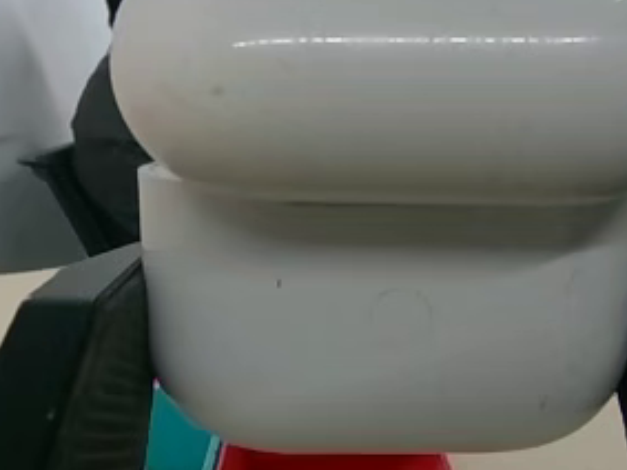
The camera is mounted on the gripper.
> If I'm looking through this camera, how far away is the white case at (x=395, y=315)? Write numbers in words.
three inches
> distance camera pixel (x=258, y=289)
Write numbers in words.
three inches
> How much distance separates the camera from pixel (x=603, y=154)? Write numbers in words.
three inches
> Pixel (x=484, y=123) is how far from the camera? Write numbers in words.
three inches
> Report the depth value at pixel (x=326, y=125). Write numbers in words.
three inches
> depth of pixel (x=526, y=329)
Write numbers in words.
three inches
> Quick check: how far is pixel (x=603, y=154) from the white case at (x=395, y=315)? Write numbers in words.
one inch
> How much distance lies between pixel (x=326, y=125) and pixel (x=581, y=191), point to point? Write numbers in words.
one inch
